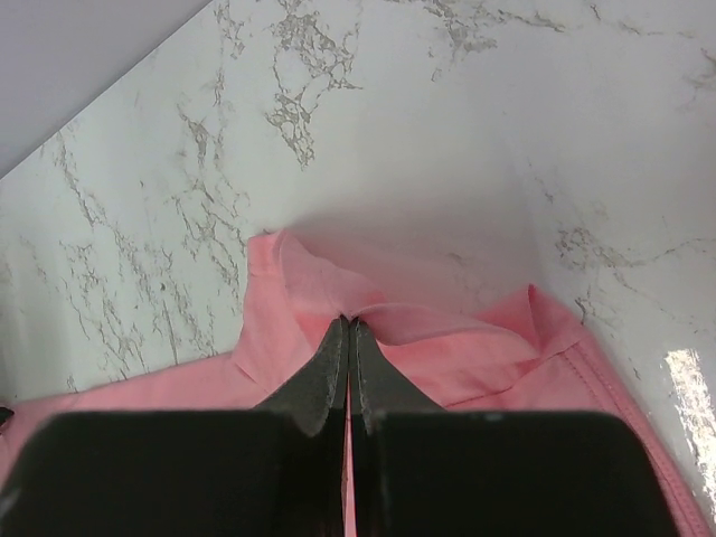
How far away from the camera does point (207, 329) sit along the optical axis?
30.1 cm

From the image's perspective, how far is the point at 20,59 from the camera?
31.0 centimetres

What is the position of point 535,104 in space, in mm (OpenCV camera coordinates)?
(80, -73, 193)

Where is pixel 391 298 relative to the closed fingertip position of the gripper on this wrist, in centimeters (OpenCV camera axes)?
(2.0, -0.6, 7.9)

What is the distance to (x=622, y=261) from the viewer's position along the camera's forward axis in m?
0.178

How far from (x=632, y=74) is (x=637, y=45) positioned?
0.45 inches

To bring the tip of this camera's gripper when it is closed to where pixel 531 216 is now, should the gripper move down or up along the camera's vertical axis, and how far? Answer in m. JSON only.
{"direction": "up", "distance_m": 0.044}

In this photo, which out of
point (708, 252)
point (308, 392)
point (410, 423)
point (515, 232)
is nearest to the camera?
point (410, 423)

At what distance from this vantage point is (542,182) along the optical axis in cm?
19.3

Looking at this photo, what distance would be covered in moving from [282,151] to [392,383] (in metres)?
0.204

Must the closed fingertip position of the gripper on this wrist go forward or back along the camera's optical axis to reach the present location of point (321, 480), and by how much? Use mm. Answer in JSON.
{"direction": "back", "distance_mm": 97}

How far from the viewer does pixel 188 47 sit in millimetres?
306

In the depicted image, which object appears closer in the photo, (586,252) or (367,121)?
(586,252)

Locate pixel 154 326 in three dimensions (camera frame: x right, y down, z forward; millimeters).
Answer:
(-152, 43, 330)

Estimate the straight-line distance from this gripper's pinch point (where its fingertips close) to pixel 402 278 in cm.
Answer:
8.3

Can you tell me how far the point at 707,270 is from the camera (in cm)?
16.4

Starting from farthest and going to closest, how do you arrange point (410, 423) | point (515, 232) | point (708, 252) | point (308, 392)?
point (515, 232), point (708, 252), point (308, 392), point (410, 423)

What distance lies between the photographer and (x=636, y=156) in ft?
0.573

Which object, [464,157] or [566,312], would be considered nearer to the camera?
[566,312]

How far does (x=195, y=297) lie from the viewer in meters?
0.307

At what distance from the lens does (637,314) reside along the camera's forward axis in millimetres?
175

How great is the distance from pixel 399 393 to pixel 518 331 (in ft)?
0.396

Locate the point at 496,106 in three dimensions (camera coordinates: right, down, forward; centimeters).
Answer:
(6.5, -7.5, 20.2)

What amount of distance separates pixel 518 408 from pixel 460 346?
0.036m

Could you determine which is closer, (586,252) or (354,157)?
(586,252)

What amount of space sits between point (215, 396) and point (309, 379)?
225mm

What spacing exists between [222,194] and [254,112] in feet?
0.189
